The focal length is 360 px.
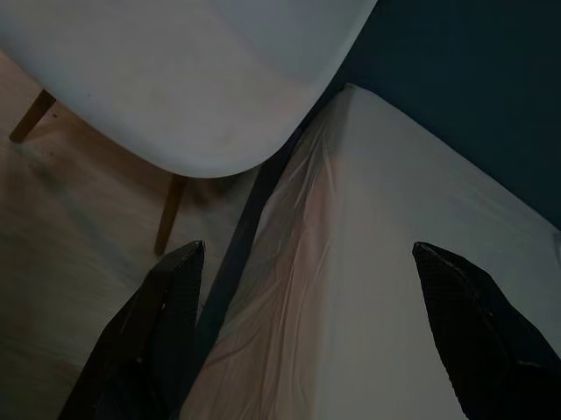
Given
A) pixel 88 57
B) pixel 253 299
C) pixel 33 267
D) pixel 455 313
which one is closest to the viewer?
pixel 455 313

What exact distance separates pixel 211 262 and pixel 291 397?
51.8cm

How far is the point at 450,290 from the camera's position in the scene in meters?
0.090

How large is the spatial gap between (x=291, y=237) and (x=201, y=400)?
0.246 meters

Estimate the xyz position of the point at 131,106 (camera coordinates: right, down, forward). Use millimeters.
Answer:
(-177, -116, 420)

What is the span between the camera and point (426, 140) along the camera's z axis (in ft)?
2.556

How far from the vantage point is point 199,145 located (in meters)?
0.441

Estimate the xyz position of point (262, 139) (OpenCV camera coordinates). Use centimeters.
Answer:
(-2.3, -8.7, 47.7)

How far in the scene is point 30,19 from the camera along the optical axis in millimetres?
399

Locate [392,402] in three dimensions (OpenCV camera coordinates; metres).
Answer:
(0.119, 0.212, 0.368)

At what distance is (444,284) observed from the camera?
3.66 inches

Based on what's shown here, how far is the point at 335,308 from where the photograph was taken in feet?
1.309

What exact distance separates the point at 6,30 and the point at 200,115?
22.4cm

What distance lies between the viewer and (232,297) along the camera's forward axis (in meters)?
0.599

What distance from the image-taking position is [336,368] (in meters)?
0.357

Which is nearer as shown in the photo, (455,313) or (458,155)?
(455,313)

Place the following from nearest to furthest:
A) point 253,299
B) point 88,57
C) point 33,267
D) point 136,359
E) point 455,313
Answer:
point 136,359 → point 455,313 → point 88,57 → point 253,299 → point 33,267

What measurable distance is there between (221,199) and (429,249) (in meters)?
0.827

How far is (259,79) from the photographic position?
21.29 inches

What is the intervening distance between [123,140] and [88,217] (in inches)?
17.09

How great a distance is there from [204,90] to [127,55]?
0.104m

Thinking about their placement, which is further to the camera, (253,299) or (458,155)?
(458,155)

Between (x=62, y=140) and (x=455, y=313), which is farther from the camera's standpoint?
(x=62, y=140)
